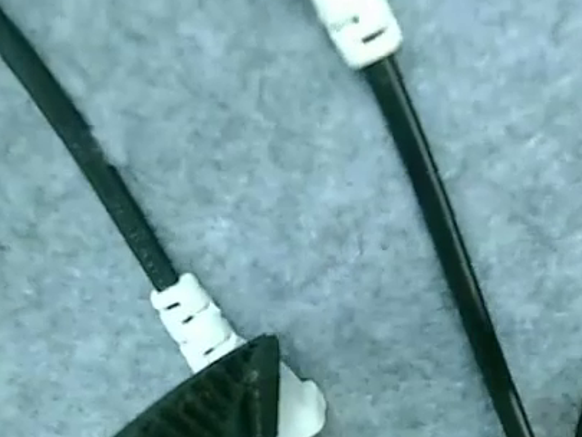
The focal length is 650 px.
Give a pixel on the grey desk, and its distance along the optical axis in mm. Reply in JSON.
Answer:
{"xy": [28, 371], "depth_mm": 133}

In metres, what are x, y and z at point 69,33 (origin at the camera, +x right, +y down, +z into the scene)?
(-0.036, -0.030, 0.109)

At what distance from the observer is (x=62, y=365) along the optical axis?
13.3 cm

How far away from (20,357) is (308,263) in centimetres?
6.1

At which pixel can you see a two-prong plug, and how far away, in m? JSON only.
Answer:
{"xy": [302, 417], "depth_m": 0.130}

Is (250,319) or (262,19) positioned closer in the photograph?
(262,19)

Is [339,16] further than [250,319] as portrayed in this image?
No

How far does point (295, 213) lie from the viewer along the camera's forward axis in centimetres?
11.7

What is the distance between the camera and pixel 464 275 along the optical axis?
0.382 ft

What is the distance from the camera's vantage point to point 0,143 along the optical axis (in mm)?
116

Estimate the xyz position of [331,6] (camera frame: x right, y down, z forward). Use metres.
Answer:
(0.006, -0.032, 0.099)

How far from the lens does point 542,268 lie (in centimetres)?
11.8

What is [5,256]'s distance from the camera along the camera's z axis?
0.124m

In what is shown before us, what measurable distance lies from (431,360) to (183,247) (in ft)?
0.175

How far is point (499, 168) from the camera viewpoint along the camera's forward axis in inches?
4.39

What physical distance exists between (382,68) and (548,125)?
0.099ft

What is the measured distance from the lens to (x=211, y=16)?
106mm
